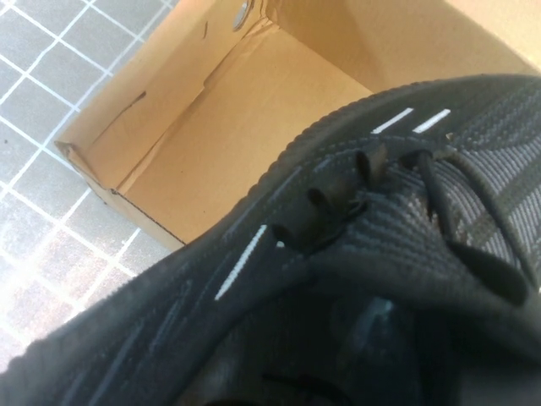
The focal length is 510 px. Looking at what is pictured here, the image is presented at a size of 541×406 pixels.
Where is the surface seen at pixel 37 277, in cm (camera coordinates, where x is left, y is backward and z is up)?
(16.8, -38.1, -5.0)

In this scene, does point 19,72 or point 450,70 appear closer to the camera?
point 450,70

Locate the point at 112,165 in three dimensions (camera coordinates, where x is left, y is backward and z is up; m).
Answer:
(0.096, -0.325, 0.028)

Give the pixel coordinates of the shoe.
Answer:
(380, 229)

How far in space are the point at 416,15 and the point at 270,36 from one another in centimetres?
13.0

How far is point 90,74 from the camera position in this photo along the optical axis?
1.383 feet

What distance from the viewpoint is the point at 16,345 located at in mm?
368

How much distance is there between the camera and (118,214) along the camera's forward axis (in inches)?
15.63

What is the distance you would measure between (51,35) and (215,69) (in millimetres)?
147

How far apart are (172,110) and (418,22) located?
0.172m

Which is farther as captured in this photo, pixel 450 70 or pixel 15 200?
pixel 15 200

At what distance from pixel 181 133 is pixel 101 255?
0.367 ft

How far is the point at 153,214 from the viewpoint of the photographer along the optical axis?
37.1cm

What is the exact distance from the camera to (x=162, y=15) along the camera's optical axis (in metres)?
0.442

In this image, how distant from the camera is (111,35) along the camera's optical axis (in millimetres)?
432

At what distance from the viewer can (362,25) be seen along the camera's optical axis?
346 millimetres

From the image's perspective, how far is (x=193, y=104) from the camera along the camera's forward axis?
390 millimetres
